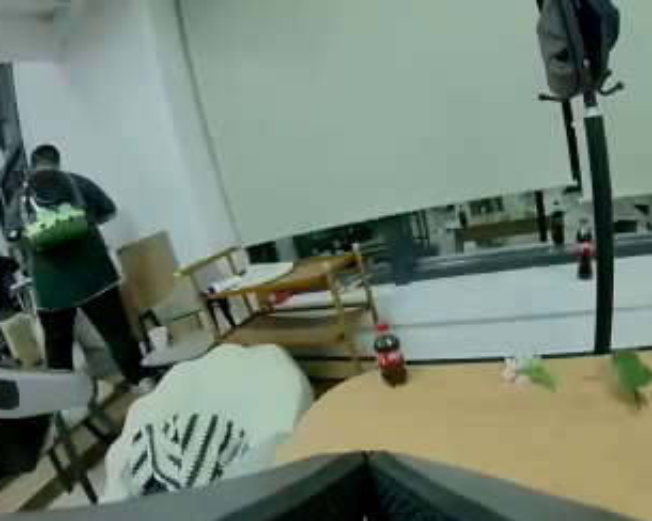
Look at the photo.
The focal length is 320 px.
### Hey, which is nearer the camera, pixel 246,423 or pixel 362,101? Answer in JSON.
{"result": "pixel 246,423"}

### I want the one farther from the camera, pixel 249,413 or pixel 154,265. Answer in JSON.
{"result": "pixel 154,265"}

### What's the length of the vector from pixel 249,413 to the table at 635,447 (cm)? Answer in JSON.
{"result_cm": 106.0}

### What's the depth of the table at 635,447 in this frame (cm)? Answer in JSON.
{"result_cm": 31.3}

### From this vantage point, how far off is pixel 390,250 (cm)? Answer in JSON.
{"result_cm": 156.6}

